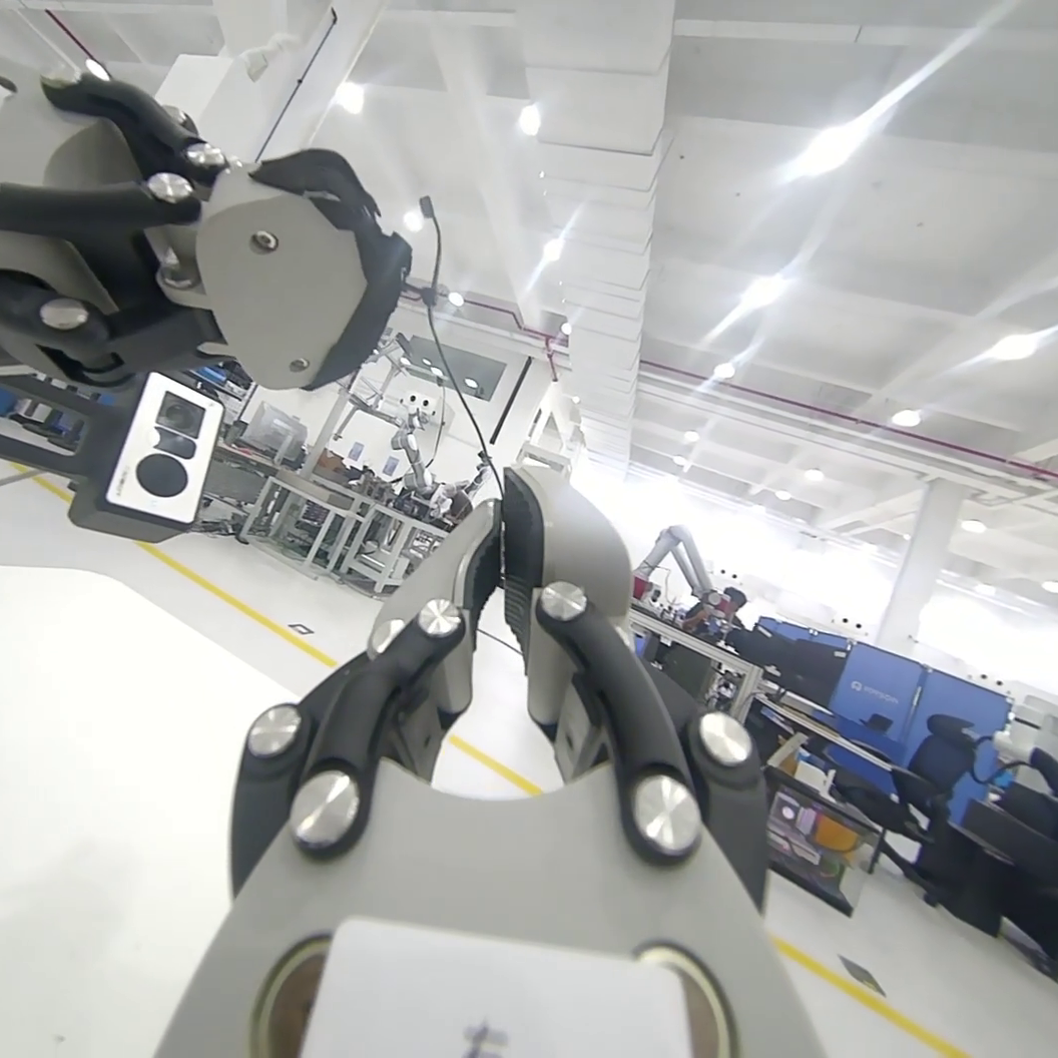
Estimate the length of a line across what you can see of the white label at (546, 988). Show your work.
Physical size: about 3.5 cm
Opposite edges: (320, 988), (681, 988)
Apparent size = 681 - 320 = 361 px
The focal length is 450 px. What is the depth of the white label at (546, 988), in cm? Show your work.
Depth = focal length * physical size / apparent size = 450 * 3.5 / 361 = 4.4 cm
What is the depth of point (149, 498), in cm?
17.7
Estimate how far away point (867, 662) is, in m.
2.83
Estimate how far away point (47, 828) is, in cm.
30.0
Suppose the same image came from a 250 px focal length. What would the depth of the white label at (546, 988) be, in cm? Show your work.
Depth = focal length * physical size / apparent size = 250 * 3.5 / 361 = 2.4 cm
